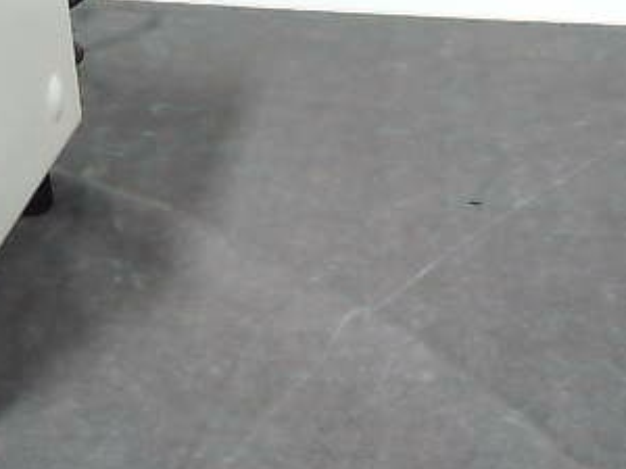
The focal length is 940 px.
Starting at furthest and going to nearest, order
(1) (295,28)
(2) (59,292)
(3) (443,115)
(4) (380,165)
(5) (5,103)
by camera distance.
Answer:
1. (1) (295,28)
2. (3) (443,115)
3. (4) (380,165)
4. (2) (59,292)
5. (5) (5,103)

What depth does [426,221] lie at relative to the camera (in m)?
0.43

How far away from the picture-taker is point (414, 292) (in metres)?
0.38

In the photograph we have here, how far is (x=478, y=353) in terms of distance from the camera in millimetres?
344

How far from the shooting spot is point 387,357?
1.114ft

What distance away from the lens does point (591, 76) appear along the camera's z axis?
23.86 inches

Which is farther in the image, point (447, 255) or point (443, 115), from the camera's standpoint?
point (443, 115)

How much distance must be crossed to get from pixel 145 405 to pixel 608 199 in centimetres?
25.7

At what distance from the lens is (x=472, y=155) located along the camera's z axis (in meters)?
0.49

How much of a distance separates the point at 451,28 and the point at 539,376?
40.2cm

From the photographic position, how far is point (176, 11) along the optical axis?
2.244ft

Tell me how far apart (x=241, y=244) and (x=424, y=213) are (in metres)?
0.09

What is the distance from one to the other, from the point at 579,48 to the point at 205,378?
1.413 feet

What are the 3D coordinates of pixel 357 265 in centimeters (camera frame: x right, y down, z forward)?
(1.9, 1.3, 39.5)

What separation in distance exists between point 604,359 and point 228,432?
142mm

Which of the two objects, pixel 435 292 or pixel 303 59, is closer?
pixel 435 292

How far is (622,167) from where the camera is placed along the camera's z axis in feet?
1.60

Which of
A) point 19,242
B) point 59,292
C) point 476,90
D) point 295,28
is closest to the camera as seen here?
point 59,292

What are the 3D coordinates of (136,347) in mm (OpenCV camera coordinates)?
(-64, 41, 339)

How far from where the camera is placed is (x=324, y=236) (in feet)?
1.36

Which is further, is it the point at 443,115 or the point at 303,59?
the point at 303,59

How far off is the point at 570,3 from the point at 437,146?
9.88 inches

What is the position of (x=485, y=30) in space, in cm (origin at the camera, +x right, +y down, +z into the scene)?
(12.2, -14.5, 68.1)
